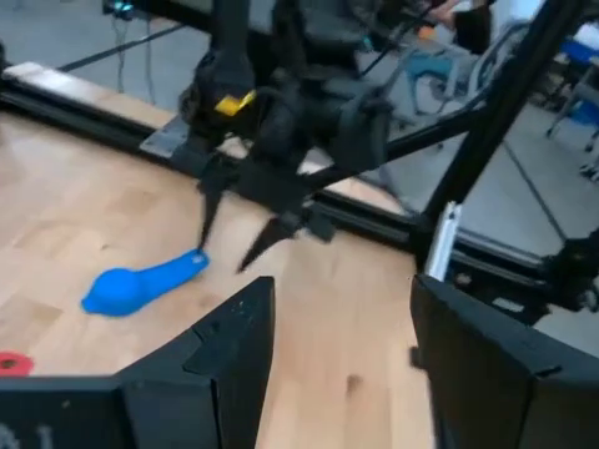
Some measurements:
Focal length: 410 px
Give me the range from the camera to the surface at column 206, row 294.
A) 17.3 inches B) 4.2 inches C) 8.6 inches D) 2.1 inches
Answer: A)
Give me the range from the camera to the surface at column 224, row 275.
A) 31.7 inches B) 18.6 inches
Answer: B)
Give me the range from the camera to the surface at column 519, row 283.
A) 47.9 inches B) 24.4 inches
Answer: B)
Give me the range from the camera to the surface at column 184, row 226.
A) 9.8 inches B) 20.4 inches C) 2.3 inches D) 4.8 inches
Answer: B)
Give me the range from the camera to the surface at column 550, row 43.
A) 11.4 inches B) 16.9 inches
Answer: B)
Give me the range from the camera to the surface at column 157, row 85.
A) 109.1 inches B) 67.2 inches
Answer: A)
